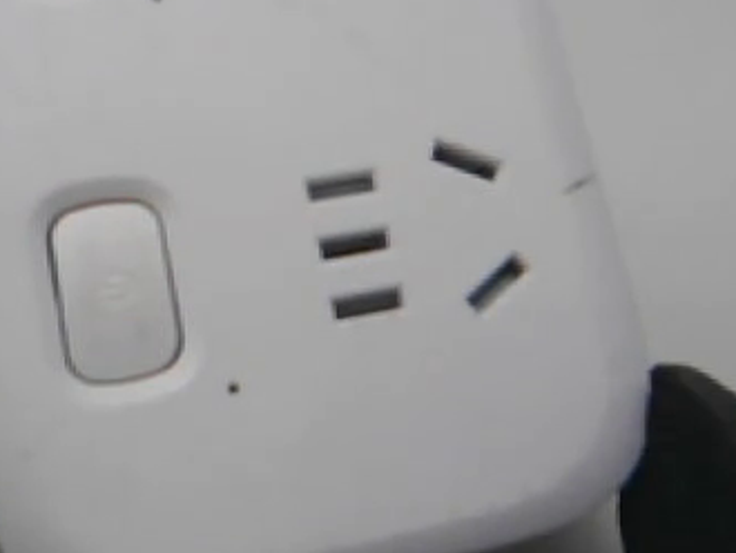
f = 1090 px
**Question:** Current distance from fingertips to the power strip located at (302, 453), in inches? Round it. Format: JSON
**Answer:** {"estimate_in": 1}

